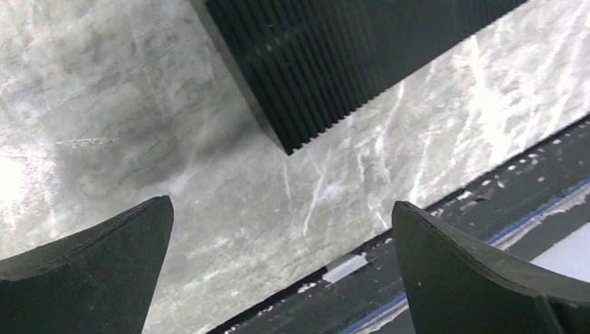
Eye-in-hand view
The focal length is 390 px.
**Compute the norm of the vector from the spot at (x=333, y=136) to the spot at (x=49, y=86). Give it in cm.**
12.0

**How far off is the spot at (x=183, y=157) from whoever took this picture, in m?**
0.166

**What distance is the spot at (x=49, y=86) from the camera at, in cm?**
13.4

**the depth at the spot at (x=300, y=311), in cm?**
24.2

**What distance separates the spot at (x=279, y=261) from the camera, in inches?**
8.5

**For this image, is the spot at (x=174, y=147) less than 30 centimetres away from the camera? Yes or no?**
Yes.

